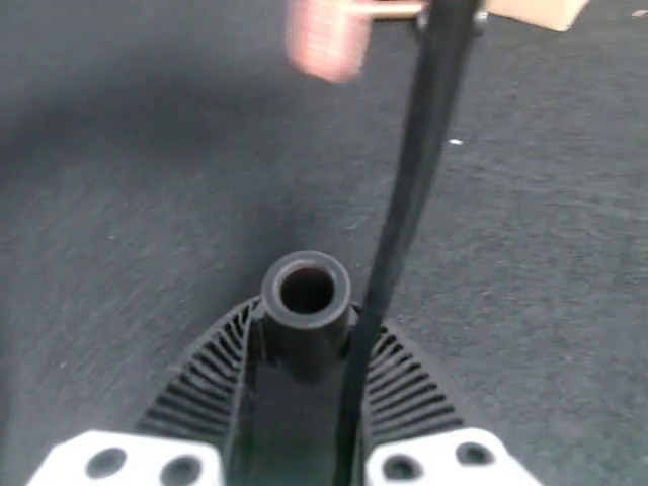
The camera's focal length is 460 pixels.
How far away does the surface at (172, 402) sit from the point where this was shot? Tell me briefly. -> Roughly 8.8 cm.
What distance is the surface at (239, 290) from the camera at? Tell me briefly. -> 21.8 cm or so.
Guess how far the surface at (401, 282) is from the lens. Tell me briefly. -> 21.2 cm from the camera.
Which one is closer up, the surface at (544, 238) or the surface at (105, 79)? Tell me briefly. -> The surface at (544, 238) is in front.
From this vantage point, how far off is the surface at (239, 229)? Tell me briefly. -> Estimated at 23.4 cm.
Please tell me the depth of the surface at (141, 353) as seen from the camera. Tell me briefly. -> It's about 20.4 cm away.
